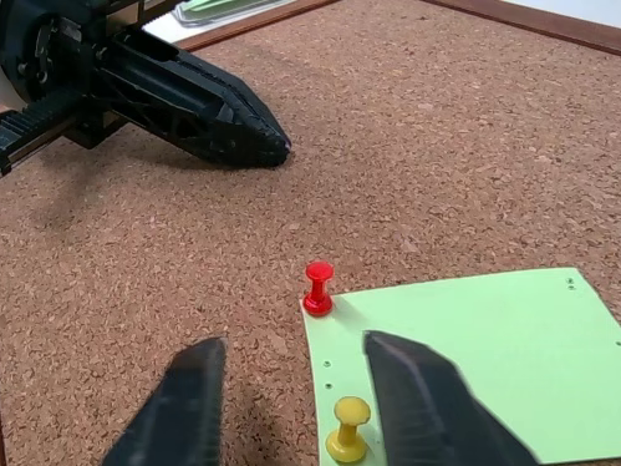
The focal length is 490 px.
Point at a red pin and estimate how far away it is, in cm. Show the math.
Position in the image: (319, 285)
Endpoints: (316, 317), (318, 262)
Size in the image = √((318 - 316)² + (317 - 262)²) = 55 px
Actual size ≈ 1.5 cm
Distance = focal length × actual size / size in the image = 490 × 1.5 / 55 = 13.4 cm
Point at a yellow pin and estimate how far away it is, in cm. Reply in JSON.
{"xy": [349, 429], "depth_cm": 9.5}
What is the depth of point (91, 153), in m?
0.21
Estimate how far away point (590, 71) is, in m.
0.19
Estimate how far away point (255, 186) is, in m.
0.17
